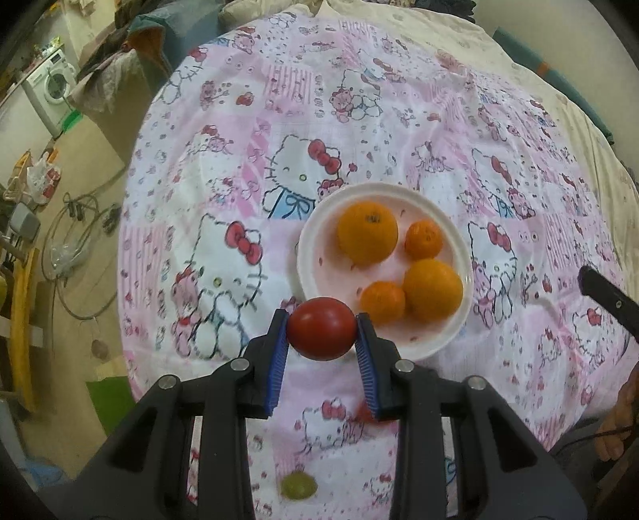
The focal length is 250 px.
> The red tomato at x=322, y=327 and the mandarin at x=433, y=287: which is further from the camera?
mandarin
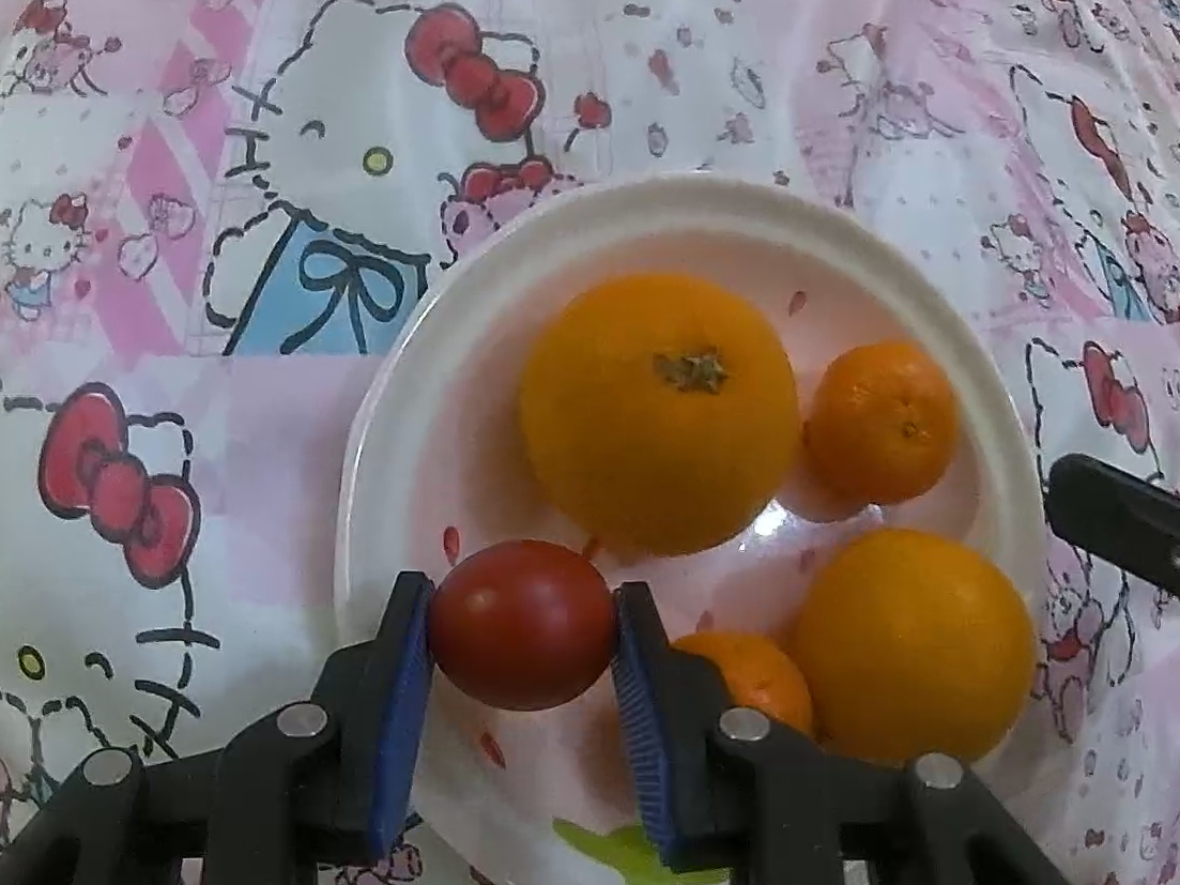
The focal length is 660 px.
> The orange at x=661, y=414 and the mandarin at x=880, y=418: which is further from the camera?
mandarin
